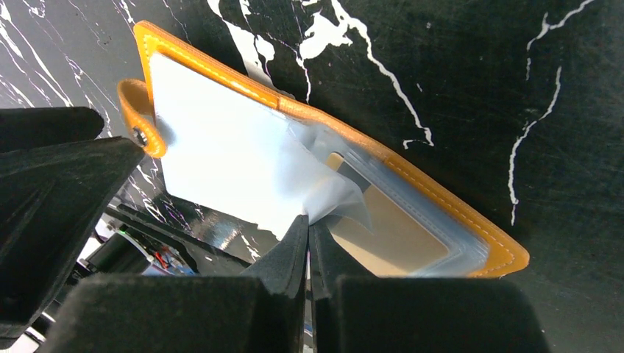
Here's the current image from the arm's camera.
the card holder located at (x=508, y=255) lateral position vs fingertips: Right 6.8 cm
